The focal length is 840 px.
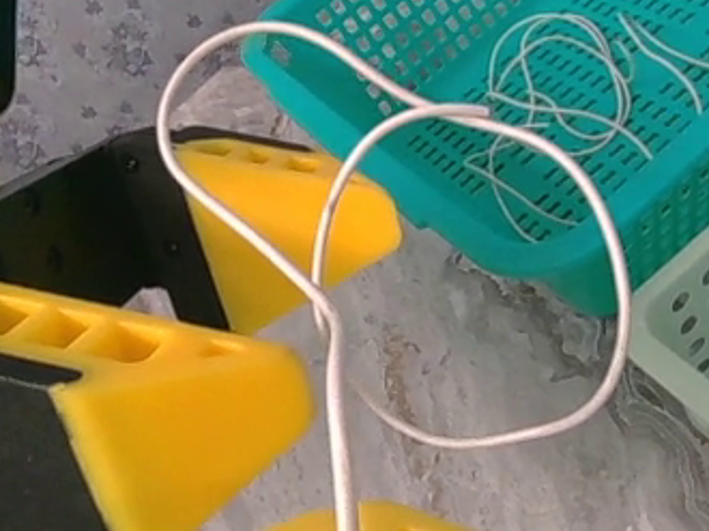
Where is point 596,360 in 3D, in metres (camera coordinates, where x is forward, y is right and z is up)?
(0.376, 0.107, -0.042)

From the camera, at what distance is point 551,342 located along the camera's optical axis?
39.1cm

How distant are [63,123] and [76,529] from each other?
599mm

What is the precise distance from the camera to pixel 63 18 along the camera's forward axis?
63.3cm

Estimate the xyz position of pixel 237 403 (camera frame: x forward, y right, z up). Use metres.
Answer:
(0.132, -0.018, -0.021)

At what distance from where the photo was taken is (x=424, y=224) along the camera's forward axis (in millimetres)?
327

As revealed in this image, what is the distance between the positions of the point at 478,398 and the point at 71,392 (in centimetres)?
29.1

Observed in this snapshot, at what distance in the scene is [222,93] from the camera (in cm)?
63.2

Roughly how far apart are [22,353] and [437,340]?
1.000ft

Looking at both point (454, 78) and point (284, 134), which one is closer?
point (454, 78)

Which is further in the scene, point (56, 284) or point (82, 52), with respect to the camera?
point (82, 52)

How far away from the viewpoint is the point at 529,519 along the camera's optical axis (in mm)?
349

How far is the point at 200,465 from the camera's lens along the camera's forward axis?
0.131m

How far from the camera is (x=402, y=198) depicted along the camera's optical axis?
33.4 cm

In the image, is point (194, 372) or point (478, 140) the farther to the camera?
point (478, 140)

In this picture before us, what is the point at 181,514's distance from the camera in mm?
131

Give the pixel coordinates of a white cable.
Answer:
(342, 456)

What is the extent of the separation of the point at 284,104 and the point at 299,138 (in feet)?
0.496
